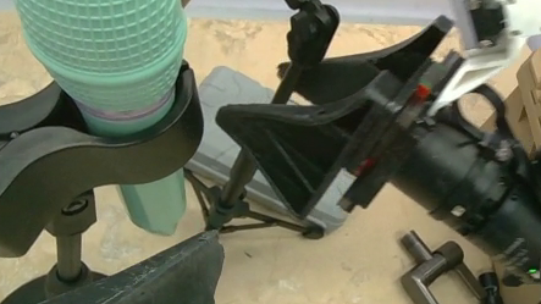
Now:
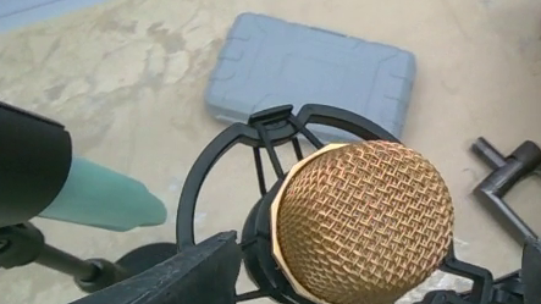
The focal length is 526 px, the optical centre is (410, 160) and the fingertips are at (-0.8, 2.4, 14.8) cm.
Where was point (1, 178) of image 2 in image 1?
[174, 132]
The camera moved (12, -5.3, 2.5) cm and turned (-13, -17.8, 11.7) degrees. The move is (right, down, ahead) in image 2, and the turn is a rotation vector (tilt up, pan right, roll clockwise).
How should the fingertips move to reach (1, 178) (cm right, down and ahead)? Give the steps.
Same point in image 1: (174, 132)
Lens distortion: small
Corrected for the turn = (174, 132) rotated by (13, 17.8, -11.7) degrees = (335, 47)
Parallax in x = 335 - 1 = 334 px
Pixels from centre = 335 - 410 = -75 px
Depth = (focal length * move right - pixels from centre * move ahead) / parallax = (526 * 12 - (-75) * 2.5) / 334 = (6312 - (-187.5)) / 334 = 6499.5 / 334 = 19.5 cm
Right of the camera: about -15.4 cm
Down from the camera: about 0.7 cm
From the fingertips = (right, down, depth) - fingertips = (-15.4, 0.7, 19.5) - (-0.8, 2.4, 14.8) = (-14.6, -1.7, 4.7) cm
Between the fingers? no
